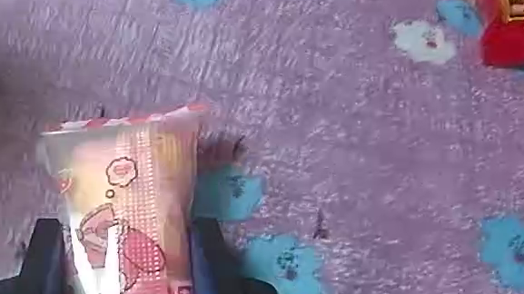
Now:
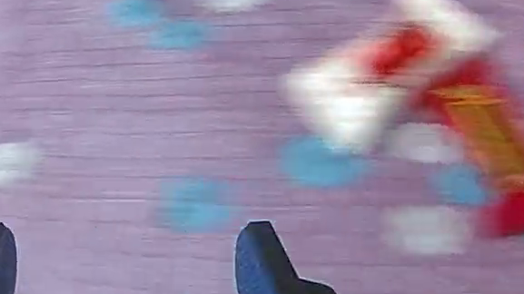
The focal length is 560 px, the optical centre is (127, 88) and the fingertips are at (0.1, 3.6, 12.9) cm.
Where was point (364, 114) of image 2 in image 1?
out of view
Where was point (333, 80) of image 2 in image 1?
out of view
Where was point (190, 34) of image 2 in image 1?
out of view
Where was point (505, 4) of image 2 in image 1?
out of view
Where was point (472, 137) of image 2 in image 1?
out of view
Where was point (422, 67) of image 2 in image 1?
out of view
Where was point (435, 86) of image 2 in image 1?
out of view
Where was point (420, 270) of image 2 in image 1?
[418, 77]
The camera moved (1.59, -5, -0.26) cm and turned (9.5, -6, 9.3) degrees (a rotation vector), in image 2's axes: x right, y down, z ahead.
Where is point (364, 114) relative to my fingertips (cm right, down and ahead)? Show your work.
In image 1: out of view, so can't triangulate
Estimated depth ≈ 18.5 cm
Right of the camera ≈ 8.4 cm
Down from the camera ≈ 0.9 cm
From the fingertips = (right, down, depth) − fingertips = (8.4, 0.9, 18.5) − (0.1, 3.6, 12.9) = (8.3, -2.7, 5.6) cm
If I closed now, would that point be between the fingertips? no
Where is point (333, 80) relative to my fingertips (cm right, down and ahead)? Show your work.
In image 1: out of view, so can't triangulate
Estimated depth ≈ 19.7 cm
Right of the camera ≈ 7.6 cm
Down from the camera ≈ -0.3 cm
From the fingertips = (right, down, depth) − fingertips = (7.6, -0.3, 19.7) − (0.1, 3.6, 12.9) = (7.5, -3.9, 6.8) cm
If I closed now, would that point be between the fingertips? no
